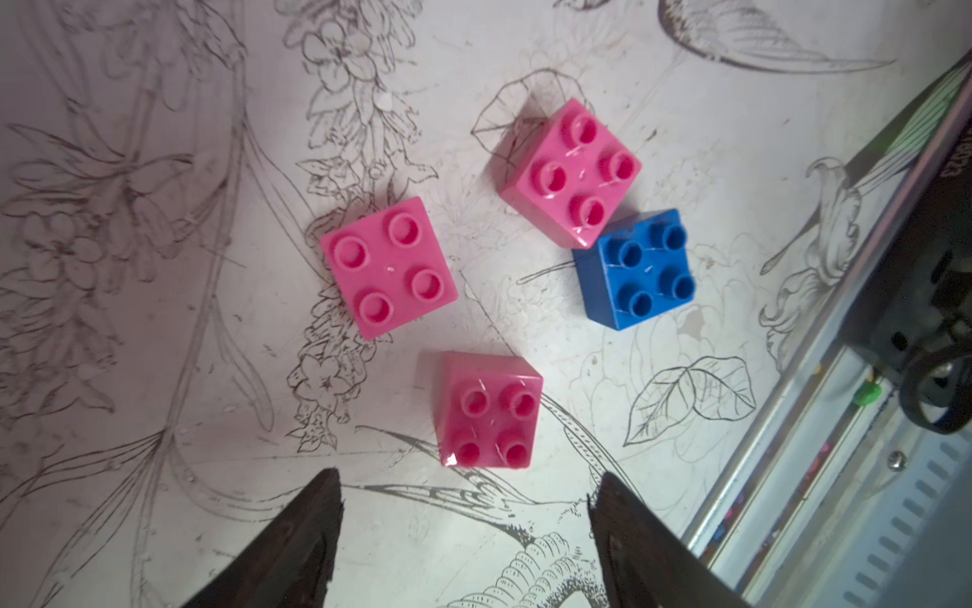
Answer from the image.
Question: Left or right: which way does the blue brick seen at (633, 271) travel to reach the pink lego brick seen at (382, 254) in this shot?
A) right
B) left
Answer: B

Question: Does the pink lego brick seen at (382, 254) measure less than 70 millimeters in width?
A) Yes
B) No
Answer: A

